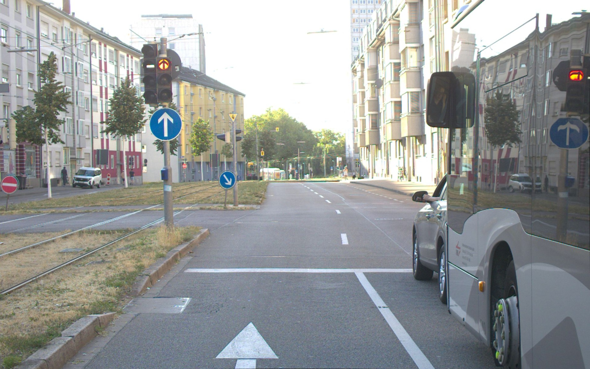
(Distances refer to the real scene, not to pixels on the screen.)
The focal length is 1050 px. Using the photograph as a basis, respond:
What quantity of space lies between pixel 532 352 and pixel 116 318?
16.8 feet

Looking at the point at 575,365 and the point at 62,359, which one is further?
the point at 62,359

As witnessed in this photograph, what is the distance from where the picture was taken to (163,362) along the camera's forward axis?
8.43 metres

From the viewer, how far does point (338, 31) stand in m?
54.1

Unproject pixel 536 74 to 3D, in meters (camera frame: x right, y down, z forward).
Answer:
(1.40, -0.61, 6.06)

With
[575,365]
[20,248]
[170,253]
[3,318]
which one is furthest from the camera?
[20,248]

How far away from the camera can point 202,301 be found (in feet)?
40.6

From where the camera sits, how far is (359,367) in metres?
8.16

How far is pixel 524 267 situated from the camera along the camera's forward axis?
6.40 m

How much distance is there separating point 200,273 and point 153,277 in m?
1.71

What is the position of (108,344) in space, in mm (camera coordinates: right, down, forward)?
(-1614, 1422, 9210)

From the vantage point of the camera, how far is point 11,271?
51.9 ft

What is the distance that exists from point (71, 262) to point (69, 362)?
9.14 meters

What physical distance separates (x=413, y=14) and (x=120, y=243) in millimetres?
49180

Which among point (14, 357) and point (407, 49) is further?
point (407, 49)

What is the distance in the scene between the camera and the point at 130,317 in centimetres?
1088

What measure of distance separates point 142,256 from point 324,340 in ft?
25.2

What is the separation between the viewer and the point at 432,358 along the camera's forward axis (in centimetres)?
862

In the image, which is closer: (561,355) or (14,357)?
(561,355)

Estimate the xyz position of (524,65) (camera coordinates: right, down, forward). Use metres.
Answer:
(1.42, -0.70, 6.47)

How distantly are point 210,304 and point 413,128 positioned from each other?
184ft

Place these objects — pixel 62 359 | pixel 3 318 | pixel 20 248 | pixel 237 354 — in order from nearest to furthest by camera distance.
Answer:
1. pixel 62 359
2. pixel 237 354
3. pixel 3 318
4. pixel 20 248

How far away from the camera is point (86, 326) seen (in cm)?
943
